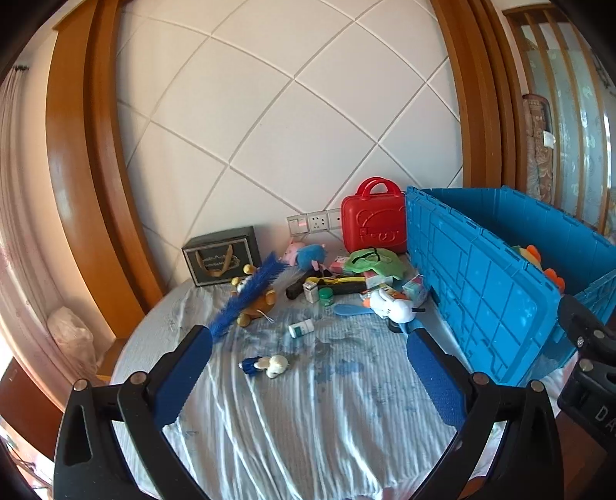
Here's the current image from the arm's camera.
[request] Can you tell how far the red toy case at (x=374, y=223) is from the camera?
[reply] roughly 835 mm
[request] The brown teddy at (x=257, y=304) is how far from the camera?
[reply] roughly 647 mm
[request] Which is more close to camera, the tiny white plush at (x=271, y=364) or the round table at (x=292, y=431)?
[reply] the round table
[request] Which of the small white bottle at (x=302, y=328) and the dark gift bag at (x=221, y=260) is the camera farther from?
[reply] the dark gift bag
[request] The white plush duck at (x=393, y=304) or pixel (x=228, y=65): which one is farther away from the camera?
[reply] pixel (x=228, y=65)
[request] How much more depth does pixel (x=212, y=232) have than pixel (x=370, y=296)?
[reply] roughly 359 mm
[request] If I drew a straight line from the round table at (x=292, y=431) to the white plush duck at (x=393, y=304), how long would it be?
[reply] roughly 362 mm
